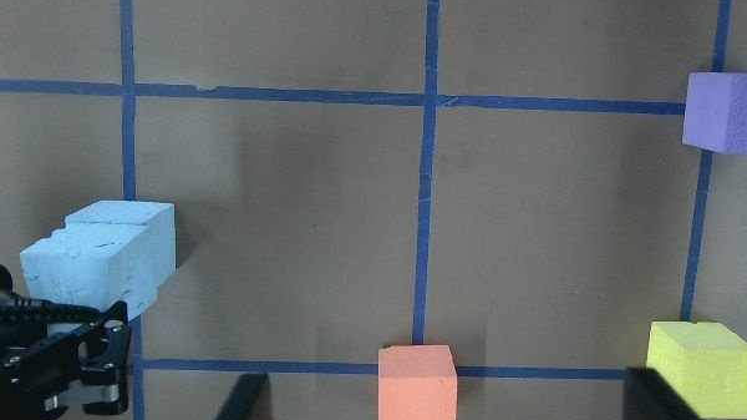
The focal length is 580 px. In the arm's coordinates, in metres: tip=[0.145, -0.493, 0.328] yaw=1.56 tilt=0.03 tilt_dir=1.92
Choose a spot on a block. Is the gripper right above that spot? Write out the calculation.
Block: at (416, 374)
Going straight down, the gripper lands at: (405, 203)
Error right in the image ≈ 0.005 m
Error up in the image ≈ -0.131 m
Image right, in the arm's axes = (cos(yaw), sin(yaw)) = (cos(1.56), sin(1.56)) = (0.011, 1.000)
Image up, in the arm's axes = (-sin(yaw), cos(yaw)) = (-1.000, 0.011)
Move = error right × image right + error up × image up = 0.005 × (0.011, 1.000) + (-0.131) × (-1.000, 0.011) = (0.131, 0.004) m
Target = tip + move = (0.145, -0.493) + (0.131, 0.004) = (0.276, -0.489) m
Distance to move = √(0.131² + 0.004²) = 0.131 m
Lined up (within 0.02 m)? 0.131 ≥ 0.02, so no
